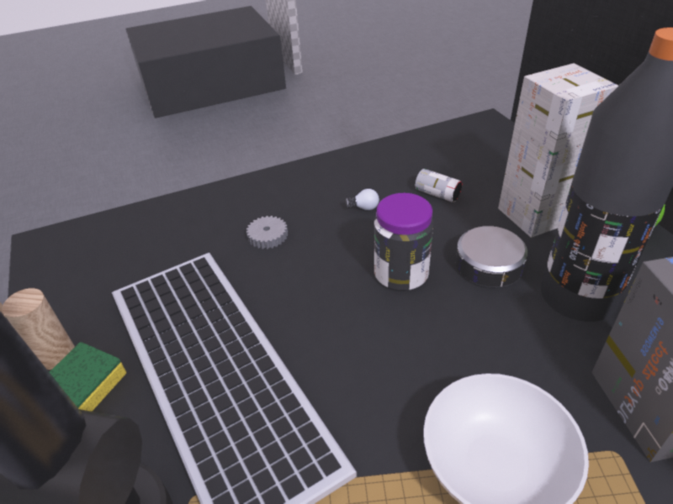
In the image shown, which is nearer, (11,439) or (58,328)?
(11,439)

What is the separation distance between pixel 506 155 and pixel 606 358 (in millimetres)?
438

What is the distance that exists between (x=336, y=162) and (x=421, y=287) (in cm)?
31.3

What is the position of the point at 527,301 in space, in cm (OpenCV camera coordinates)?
(22.9, 6.0, 64.4)

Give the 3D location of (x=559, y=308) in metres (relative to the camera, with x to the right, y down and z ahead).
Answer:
(0.260, 0.066, 0.625)

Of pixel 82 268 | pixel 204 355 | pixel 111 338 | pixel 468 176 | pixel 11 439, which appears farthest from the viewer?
pixel 468 176

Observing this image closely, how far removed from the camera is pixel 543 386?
21.90 inches

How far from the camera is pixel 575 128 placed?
0.628 meters

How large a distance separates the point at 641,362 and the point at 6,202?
253.3 cm

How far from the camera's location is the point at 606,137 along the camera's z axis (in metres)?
0.483

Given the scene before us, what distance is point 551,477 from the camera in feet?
1.554

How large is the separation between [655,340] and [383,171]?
496 millimetres

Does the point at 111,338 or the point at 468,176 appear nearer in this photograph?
the point at 111,338

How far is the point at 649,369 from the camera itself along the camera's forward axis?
472mm

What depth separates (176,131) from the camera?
271.9 cm

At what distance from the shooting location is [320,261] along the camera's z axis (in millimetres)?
713

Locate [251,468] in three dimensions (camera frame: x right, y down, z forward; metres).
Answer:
(-0.078, 0.197, 0.486)

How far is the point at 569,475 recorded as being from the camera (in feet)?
1.511

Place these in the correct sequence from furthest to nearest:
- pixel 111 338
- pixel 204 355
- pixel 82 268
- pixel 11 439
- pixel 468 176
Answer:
pixel 468 176
pixel 82 268
pixel 111 338
pixel 204 355
pixel 11 439

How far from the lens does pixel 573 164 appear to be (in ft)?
2.191

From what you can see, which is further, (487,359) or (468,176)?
(468,176)

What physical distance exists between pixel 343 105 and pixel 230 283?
2313 millimetres

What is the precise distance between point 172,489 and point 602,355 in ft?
1.437
